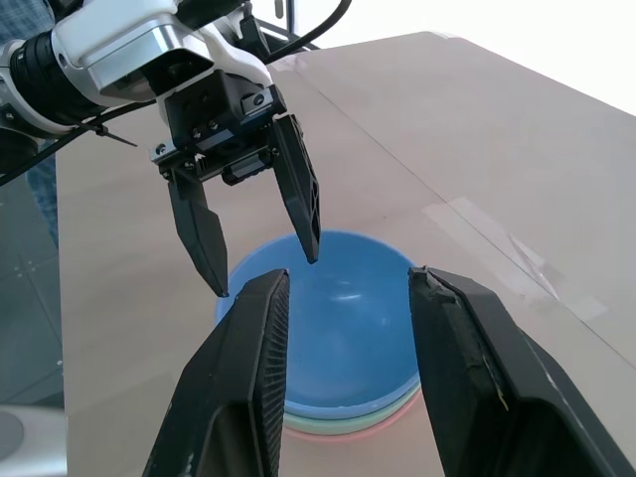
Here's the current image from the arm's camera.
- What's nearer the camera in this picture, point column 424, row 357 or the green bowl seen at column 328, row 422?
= point column 424, row 357
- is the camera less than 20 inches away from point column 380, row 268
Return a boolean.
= true
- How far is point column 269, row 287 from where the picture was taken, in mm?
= 83
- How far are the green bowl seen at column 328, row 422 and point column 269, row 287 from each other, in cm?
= 14.9
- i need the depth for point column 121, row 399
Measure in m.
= 0.276
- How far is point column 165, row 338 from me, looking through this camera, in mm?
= 311
